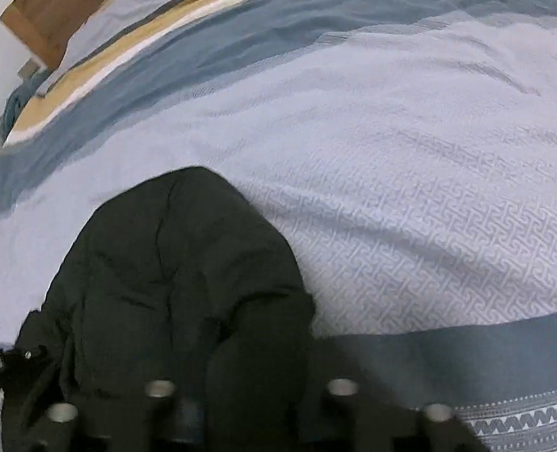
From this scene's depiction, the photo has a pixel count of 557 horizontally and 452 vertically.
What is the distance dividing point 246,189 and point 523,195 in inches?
7.60

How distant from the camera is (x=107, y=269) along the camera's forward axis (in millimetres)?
206

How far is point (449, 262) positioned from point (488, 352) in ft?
0.17

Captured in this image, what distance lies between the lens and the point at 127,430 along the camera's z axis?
5.9 centimetres

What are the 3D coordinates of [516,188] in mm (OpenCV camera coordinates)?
(142, -24, 153)

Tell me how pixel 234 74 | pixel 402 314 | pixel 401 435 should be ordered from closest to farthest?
pixel 401 435 → pixel 402 314 → pixel 234 74

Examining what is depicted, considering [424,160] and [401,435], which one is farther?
[424,160]

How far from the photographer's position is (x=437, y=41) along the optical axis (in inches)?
9.63

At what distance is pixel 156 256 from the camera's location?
0.20 m

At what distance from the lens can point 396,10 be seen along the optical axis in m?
0.30

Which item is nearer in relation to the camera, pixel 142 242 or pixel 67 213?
pixel 142 242

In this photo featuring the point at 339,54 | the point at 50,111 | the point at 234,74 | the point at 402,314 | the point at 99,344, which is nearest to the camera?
the point at 402,314

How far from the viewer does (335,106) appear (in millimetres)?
249

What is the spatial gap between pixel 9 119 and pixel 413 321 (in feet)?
5.49

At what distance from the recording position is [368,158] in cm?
20.8

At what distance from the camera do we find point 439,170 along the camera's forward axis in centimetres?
18.2

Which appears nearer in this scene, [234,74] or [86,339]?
[86,339]

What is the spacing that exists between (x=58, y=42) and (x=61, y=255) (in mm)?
1299

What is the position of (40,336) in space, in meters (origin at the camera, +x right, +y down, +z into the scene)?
(-0.205, 0.095, 0.213)

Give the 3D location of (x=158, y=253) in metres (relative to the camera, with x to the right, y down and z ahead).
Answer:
(-0.077, 0.017, 0.198)

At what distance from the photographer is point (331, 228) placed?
0.19m

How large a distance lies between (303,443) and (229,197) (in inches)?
6.20

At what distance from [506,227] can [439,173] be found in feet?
0.18
